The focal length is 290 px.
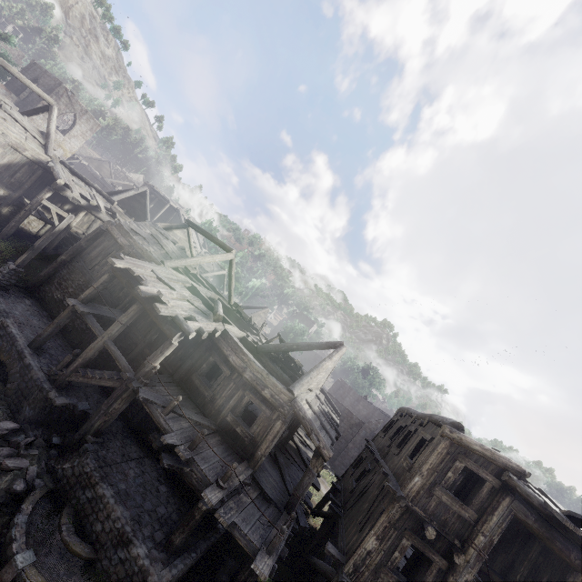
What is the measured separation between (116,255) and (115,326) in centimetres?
316

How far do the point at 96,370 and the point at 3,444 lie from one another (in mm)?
3198

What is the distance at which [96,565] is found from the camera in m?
8.15

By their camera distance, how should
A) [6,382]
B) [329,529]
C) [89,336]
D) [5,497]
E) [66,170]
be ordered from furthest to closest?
1. [66,170]
2. [89,336]
3. [329,529]
4. [6,382]
5. [5,497]

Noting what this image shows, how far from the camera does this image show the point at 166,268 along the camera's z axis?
14.8 m

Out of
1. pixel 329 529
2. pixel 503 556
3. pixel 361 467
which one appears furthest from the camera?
pixel 361 467

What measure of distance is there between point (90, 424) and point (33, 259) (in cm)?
1467

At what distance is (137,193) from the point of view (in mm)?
29797

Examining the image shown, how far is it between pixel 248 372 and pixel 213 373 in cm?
377

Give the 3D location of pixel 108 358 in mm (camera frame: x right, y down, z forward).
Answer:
(-8605, 3198, 13734)

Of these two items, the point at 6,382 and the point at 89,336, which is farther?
the point at 89,336

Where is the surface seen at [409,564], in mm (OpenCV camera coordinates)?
(4174, 9611, 10234)

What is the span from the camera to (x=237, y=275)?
2052 inches

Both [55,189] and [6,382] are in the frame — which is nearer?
[6,382]

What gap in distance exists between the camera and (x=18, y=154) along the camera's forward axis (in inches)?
711

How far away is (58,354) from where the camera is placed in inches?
518

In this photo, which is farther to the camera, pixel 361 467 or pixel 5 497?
pixel 361 467

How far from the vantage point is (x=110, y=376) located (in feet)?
36.1

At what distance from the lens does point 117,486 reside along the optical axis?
951cm

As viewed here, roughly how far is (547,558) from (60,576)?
14843 mm

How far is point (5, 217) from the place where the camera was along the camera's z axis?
1909 cm

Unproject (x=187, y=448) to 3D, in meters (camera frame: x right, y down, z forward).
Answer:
(-3.39, 5.18, 9.56)

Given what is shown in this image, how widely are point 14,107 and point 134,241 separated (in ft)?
41.2
